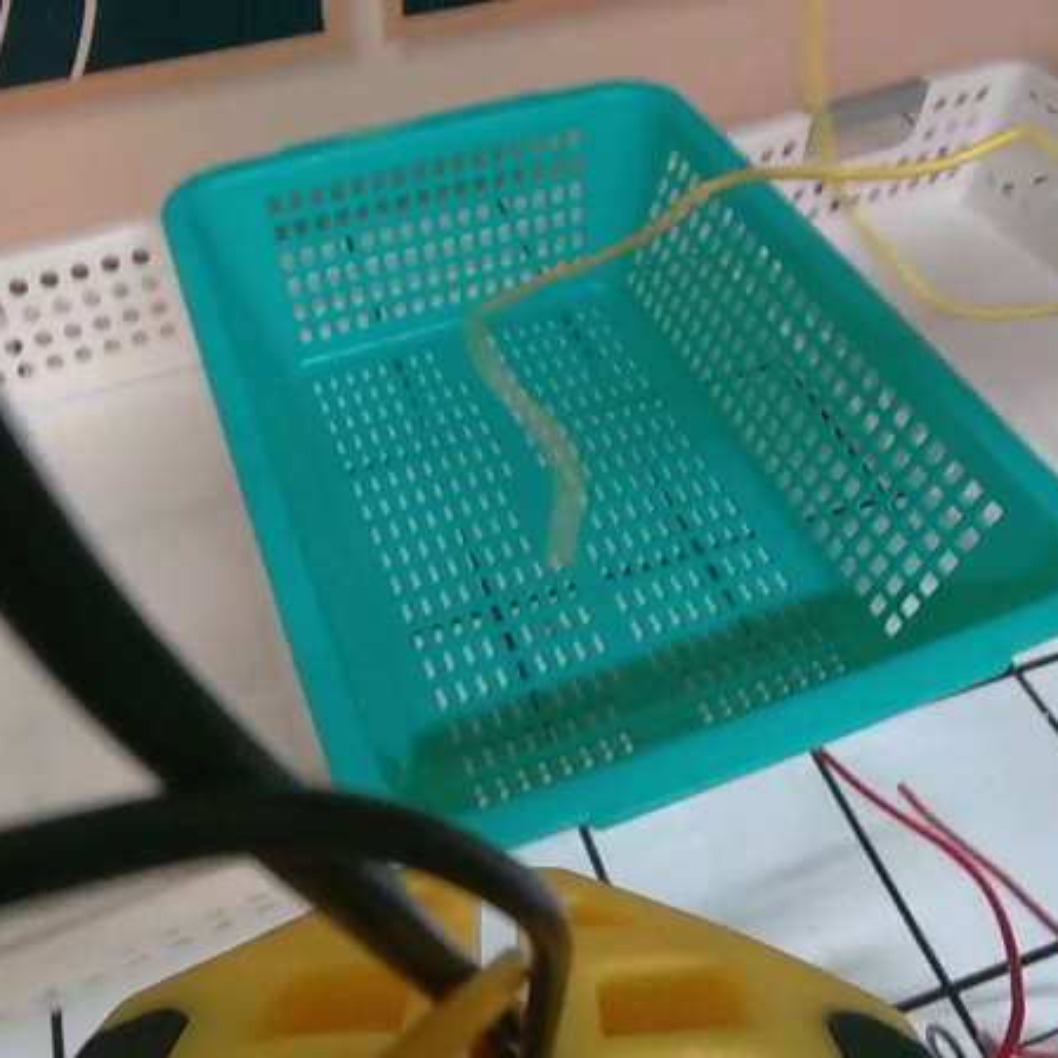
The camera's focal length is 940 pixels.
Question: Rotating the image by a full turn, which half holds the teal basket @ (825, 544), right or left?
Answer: Right

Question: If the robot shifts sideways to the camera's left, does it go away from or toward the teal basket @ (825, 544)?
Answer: Away from

